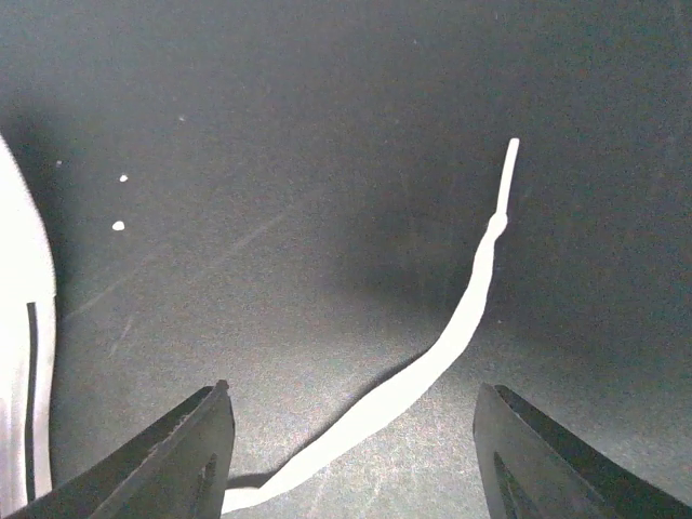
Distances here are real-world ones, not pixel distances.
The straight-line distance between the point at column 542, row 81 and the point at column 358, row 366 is 0.094 meters.
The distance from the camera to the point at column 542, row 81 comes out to 0.108 meters.
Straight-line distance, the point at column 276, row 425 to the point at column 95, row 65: 0.143 meters.
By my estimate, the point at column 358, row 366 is 0.131 meters from the camera.
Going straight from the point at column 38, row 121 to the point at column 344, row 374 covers 0.151 meters.
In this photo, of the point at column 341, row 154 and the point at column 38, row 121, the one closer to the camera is the point at column 341, row 154.
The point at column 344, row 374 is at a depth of 0.133 meters.
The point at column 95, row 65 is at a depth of 0.151 meters.
